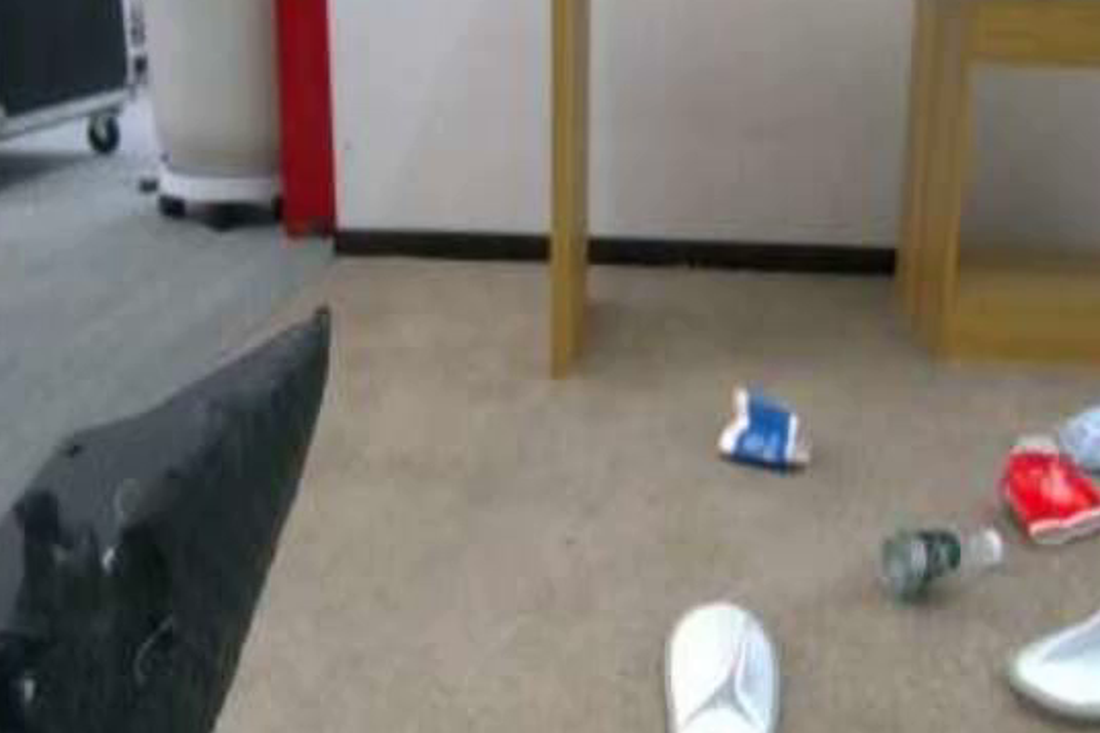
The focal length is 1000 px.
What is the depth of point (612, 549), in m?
1.181
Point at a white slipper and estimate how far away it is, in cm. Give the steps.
Pixel: (723, 674)
Endpoints: (668, 710), (778, 710)
Apparent span = 778 - 668 = 110 px
True span: about 10.0 cm
Depth = focal length * true span / apparent span = 1000 * 10.0 / 110 = 90.9 cm
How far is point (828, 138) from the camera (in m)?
2.164
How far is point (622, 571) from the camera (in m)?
1.137
